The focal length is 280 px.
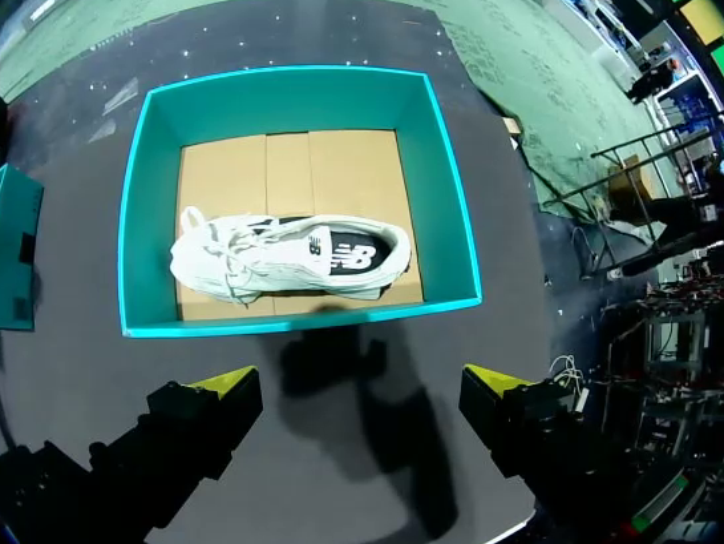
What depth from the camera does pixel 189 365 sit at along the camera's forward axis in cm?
32.7

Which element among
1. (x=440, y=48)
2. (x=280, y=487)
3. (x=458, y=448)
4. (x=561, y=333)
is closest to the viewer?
(x=280, y=487)

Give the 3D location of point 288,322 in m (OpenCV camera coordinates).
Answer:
(-0.062, 0.043, 0.231)

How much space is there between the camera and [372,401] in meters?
0.374

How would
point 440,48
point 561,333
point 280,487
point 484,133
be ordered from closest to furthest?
point 280,487 → point 484,133 → point 561,333 → point 440,48

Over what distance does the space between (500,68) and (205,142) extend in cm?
235.8

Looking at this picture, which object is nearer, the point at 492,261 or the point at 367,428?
the point at 367,428

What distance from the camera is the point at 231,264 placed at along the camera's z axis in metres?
0.279

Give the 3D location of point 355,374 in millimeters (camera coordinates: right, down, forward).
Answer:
(-9, 142, 374)

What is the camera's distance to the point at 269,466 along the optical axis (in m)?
0.328

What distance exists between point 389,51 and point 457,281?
185.6cm

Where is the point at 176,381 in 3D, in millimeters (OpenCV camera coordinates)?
(-268, 158, 320)

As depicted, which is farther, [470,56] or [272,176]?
[470,56]

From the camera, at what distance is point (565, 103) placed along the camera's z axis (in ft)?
5.849

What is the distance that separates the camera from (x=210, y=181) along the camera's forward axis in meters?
0.359

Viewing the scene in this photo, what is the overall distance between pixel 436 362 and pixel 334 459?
0.215 m

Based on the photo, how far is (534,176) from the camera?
4.940 ft

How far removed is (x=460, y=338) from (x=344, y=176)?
30.4 cm

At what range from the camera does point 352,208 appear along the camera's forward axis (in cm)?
39.9

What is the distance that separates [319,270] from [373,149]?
0.802 feet

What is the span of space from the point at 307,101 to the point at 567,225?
1895 mm

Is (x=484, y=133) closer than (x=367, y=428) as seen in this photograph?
No

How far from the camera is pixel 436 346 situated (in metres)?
0.404
